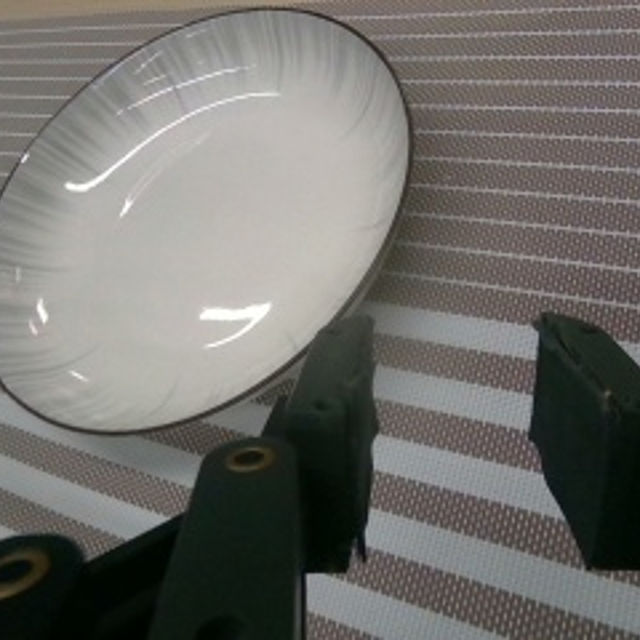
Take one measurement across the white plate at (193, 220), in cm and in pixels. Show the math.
Physical size ~ 17.7 cm
Opposite edges: (11, 393), (371, 52)
Apparent size = sqrt((371 - 11)**2 + (393 - 52)**2) = 496 px
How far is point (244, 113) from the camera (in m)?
0.255
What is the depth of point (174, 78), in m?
0.259
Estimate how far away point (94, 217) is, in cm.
25.7
